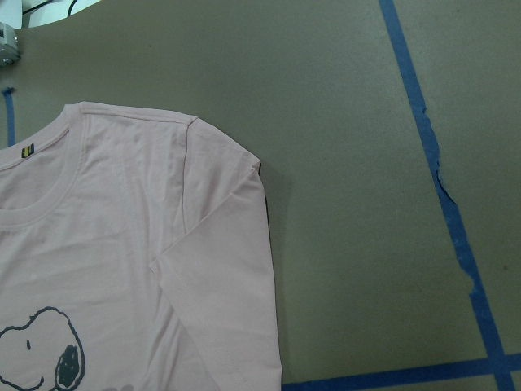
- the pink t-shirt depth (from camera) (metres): 0.337
